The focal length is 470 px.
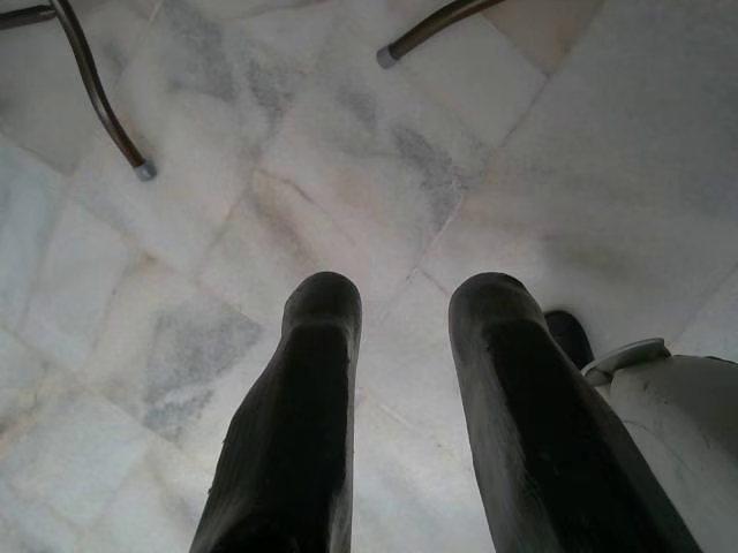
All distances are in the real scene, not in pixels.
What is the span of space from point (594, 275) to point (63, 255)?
0.78m

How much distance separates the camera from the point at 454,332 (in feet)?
0.32

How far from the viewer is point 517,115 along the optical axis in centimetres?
59.7

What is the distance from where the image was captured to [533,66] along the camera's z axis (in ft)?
1.94

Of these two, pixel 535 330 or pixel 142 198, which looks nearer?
pixel 535 330

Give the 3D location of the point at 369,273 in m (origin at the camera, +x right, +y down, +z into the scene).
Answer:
(-0.001, -0.005, 0.640)

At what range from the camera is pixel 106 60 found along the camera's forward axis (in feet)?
2.34

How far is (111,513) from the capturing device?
76.1 cm

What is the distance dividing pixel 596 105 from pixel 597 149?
0.177 ft

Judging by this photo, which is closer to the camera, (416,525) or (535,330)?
(535,330)

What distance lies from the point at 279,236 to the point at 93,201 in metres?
0.31

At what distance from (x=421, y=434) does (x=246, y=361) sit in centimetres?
27.0

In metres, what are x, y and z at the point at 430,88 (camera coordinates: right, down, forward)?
(0.079, -0.247, 0.617)

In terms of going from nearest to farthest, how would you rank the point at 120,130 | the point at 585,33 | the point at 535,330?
1. the point at 535,330
2. the point at 585,33
3. the point at 120,130

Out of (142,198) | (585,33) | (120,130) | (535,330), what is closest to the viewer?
(535,330)

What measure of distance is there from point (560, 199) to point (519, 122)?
4.36 inches

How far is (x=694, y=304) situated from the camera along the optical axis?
57.0 cm

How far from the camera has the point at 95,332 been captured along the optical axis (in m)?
0.74

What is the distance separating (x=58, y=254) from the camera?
2.447 feet

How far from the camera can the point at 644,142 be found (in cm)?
56.8

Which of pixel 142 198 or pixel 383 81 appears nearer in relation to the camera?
pixel 383 81

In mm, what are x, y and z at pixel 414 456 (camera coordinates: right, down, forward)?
(61, 246, 650)

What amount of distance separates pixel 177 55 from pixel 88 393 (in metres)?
0.54
